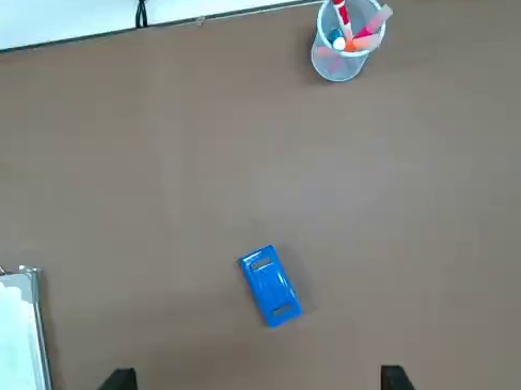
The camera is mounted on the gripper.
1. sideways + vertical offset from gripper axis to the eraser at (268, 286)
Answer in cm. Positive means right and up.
-2, -8
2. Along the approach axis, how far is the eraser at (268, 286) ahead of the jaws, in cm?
42
